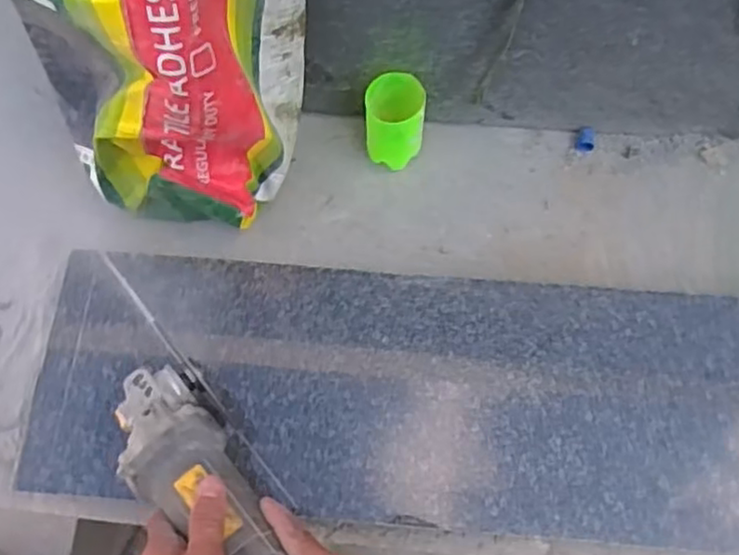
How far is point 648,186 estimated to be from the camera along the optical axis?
2.295 feet

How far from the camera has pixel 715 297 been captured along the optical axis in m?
0.623

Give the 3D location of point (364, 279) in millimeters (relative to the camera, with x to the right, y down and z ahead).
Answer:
(-5, 2, 637)

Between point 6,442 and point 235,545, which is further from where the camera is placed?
point 6,442

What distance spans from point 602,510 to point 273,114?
1.411 ft

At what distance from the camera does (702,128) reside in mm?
703

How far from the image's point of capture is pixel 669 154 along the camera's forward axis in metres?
0.711

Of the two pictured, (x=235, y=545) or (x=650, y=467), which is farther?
(x=650, y=467)

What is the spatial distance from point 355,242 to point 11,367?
0.348 m

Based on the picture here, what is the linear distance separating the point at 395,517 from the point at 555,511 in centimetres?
13.0

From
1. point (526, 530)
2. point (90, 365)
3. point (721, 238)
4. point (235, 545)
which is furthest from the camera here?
point (721, 238)

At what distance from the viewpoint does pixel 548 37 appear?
597 millimetres

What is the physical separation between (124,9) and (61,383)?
339mm

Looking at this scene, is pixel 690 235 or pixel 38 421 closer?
pixel 38 421

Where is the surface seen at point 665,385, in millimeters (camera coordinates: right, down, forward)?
(257, 93, 596)

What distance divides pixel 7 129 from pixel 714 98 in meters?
0.743

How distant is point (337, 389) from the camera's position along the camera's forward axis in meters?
0.601

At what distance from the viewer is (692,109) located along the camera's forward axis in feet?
2.238

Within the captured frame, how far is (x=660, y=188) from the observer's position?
27.51 inches

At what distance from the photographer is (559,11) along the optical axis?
1.867 ft

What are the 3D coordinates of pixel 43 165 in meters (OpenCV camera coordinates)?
(-0.351, -0.121, 0.740)

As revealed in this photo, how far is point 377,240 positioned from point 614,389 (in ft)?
0.865

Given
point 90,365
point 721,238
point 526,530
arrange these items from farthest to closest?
point 721,238 → point 90,365 → point 526,530
